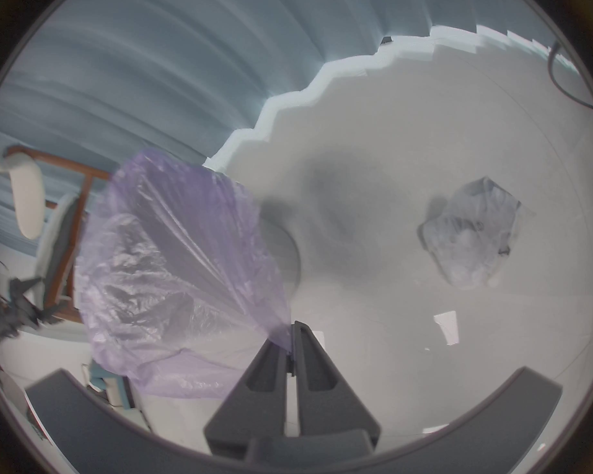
Work out how far pixel x=380, y=265 is from the camera's viewpoint. In meters, please. Just the number.
0.208
Work out how far pixel x=304, y=174 is from the camera's viewpoint. In meters, please. Just the number.
0.318
Work out how far pixel x=357, y=271 is from the camera's viewpoint. In meters, please. Just the number.
0.223
